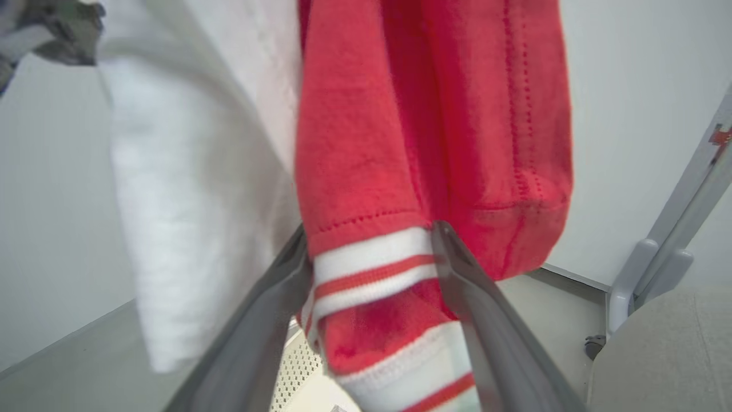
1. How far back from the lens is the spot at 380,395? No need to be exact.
That's 88mm.
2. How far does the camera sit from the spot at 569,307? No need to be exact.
It's 745mm away.
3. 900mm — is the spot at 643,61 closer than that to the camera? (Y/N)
Y.
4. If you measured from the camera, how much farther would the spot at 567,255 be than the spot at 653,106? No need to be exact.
Just about 206mm.
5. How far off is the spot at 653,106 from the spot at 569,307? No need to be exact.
I'd say 520mm.
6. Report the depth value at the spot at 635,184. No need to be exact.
About 588mm from the camera.
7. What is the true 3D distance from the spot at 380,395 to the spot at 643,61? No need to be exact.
About 754mm, straight-line.
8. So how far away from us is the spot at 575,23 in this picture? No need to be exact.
It's roughly 544mm from the lens.
